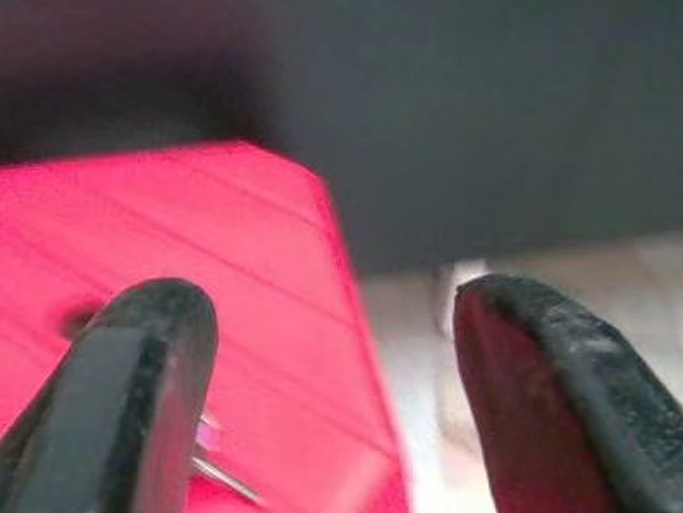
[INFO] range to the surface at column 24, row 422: 6.2 cm.
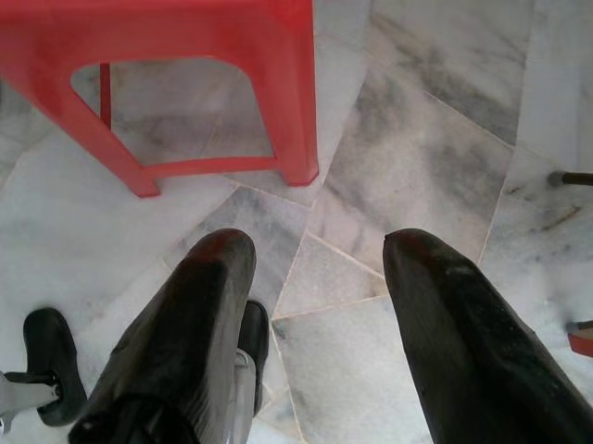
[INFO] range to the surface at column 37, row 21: 24.7 cm.
